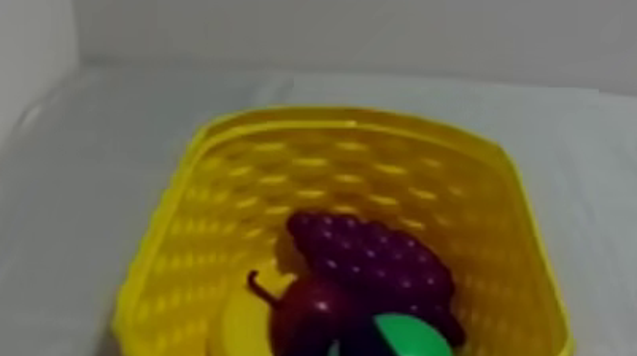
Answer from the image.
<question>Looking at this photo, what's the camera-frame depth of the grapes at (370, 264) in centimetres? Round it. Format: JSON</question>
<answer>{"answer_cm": 35}</answer>
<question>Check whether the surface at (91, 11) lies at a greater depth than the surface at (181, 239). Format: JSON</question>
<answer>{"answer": true}</answer>
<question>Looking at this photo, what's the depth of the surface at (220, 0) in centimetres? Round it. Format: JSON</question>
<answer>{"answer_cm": 69}</answer>
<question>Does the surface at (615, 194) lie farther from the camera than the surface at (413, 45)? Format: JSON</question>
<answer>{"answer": false}</answer>
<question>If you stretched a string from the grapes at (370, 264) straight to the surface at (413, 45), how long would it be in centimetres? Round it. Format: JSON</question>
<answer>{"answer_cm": 41}</answer>
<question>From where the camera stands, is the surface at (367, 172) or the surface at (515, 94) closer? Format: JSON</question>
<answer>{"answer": "surface at (367, 172)"}</answer>
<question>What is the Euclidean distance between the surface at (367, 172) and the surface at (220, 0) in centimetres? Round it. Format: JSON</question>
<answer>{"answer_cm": 39}</answer>
